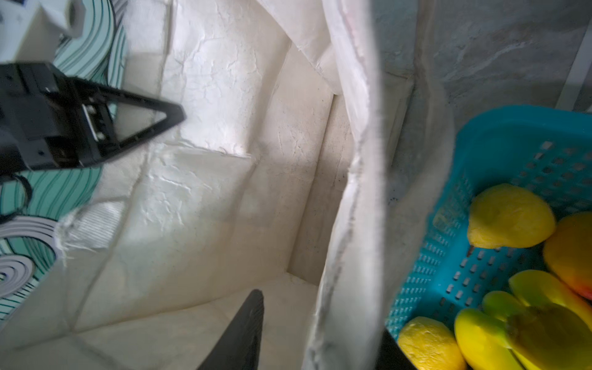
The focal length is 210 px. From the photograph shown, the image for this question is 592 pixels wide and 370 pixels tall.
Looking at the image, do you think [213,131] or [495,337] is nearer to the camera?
[495,337]

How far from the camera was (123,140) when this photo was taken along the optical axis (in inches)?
7.57

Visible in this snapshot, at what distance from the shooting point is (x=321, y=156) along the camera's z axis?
0.327m

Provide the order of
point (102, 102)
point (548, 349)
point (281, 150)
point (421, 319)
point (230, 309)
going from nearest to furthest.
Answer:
point (548, 349) < point (102, 102) < point (421, 319) < point (230, 309) < point (281, 150)

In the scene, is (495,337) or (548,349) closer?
(548,349)

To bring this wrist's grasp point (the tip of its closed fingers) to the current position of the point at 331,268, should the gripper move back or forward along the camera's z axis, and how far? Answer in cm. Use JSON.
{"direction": "back", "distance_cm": 2.6}

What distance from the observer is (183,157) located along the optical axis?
0.736 feet

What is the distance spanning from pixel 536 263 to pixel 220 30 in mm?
369

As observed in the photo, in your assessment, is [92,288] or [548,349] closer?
[548,349]

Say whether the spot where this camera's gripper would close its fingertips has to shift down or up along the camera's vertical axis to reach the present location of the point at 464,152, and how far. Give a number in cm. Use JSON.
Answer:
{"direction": "up", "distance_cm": 7.2}

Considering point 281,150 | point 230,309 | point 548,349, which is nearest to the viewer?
point 548,349

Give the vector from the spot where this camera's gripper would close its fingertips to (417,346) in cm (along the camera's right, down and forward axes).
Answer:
(10.6, 9.1, 9.7)

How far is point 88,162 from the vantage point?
0.571ft

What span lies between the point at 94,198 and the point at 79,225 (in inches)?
0.89

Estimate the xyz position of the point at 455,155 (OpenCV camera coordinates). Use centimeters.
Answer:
(12.0, -1.9, 16.5)

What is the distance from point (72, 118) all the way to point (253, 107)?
0.504ft

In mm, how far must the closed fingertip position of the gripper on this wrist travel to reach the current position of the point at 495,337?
149

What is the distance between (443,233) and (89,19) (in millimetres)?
633

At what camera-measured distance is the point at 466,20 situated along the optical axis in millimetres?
282

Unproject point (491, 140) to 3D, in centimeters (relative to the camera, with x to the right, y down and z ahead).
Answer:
(14.8, -3.0, 16.4)

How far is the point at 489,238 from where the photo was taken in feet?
0.628

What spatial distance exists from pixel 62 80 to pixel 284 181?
22.5 centimetres

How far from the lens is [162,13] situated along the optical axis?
0.181m

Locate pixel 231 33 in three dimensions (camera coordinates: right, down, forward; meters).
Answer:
(-0.074, -0.142, 0.213)

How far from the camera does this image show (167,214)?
21.6 cm

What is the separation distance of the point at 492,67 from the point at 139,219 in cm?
42.6

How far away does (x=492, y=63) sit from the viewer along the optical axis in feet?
0.835
